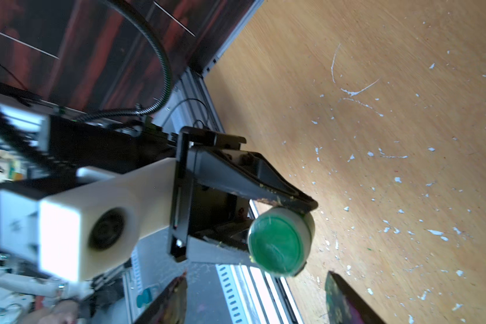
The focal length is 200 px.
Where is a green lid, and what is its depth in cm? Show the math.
Location: (280, 237)
Opposite edges: (266, 270), (292, 211)
Apparent size = sqrt((292 - 266)^2 + (270 - 211)^2) = 64 px
Actual size ≈ 3.3 cm
Distance = focal length * actual size / apparent size = 200 * 3.3 / 64 = 10.3 cm
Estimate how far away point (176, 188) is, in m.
0.151
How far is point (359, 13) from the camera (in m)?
0.328
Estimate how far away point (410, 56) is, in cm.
28.1
